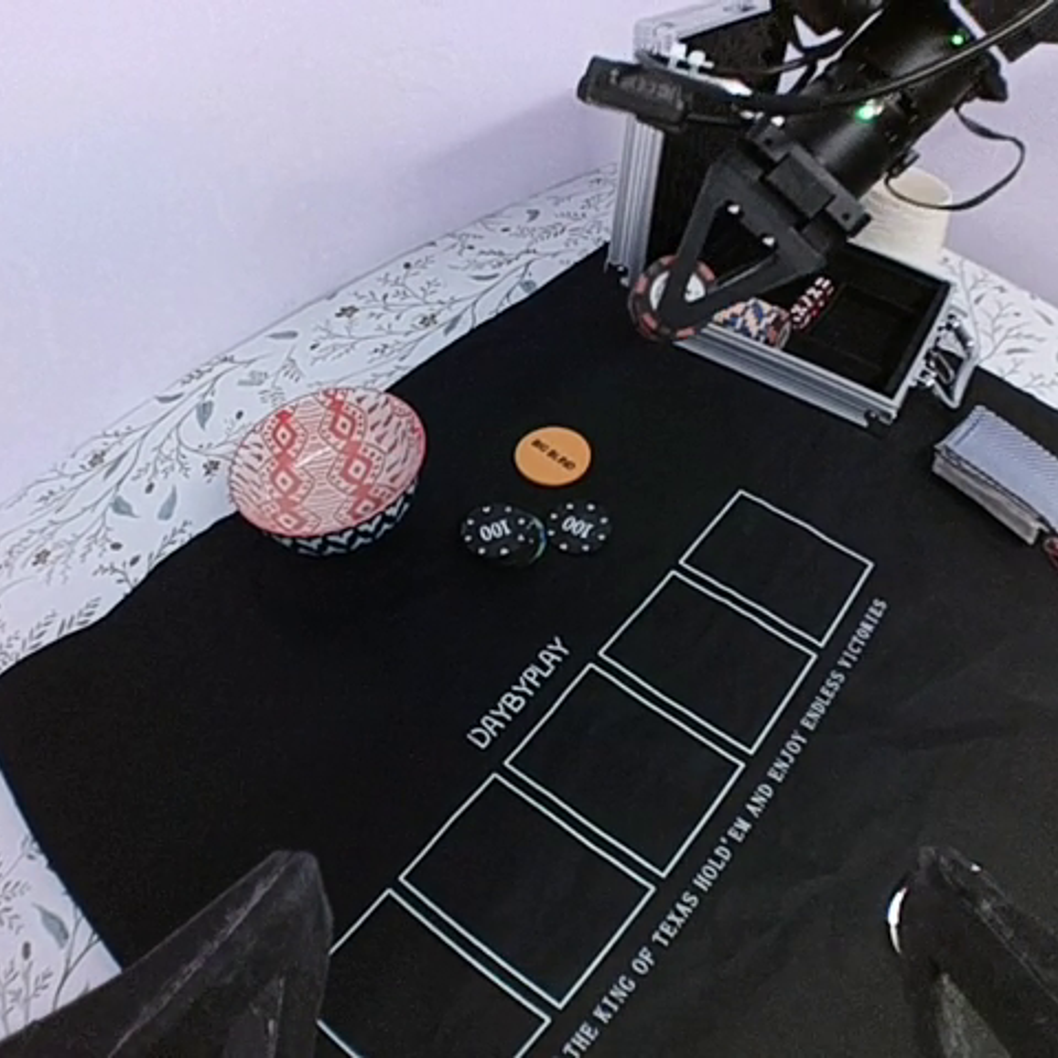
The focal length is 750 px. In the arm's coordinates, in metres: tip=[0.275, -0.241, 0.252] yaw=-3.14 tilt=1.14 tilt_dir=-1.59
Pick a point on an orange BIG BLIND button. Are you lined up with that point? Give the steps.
Orange BIG BLIND button: at (552, 457)
Going straight down, the gripper lands at: (590, 1001)
Error right in the picture ≈ -0.030 m
Error up in the picture ≈ 0.317 m
Picture right, in the arm's axes = (cos(yaw), sin(yaw)) = (cos(-3.14), sin(-3.14)) = (-1.000, -0.002)
Picture up, in the arm's axes = (-sin(yaw), cos(yaw)) = (0.002, -1.000)
Move = error right × picture right + error up × picture up = -0.030 × (-1.000, -0.002) + 0.317 × (0.002, -1.000) = (0.031, -0.317) m
Target = tip + move = (0.275, -0.241) + (0.031, -0.317) = (0.306, -0.558) m
Distance to move = √(0.031² + (-0.317)²) = 0.319 m
Lined up (within 0.02 m)? 0.319 ≥ 0.02, so no
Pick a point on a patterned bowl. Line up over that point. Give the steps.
Patterned bowl: at (325, 472)
Going straight down, the gripper lands at: (590, 1001)
Error right in the picture ≈ -0.174 m
Error up in the picture ≈ 0.291 m
Picture right, in the arm's axes = (cos(yaw), sin(yaw)) = (cos(-3.14), sin(-3.14)) = (-1.000, -0.002)
Picture up, in the arm's axes = (-sin(yaw), cos(yaw)) = (0.002, -1.000)
Move = error right × picture right + error up × picture up = -0.174 × (-1.000, -0.002) + 0.291 × (0.002, -1.000) = (0.175, -0.291) m
Target = tip + move = (0.275, -0.241) + (0.175, -0.291) = (0.450, -0.532) m
Distance to move = √(0.175² + (-0.291)²) = 0.340 m
Lined up before moving (within 0.02 m)? 0.340 ≥ 0.02, so no
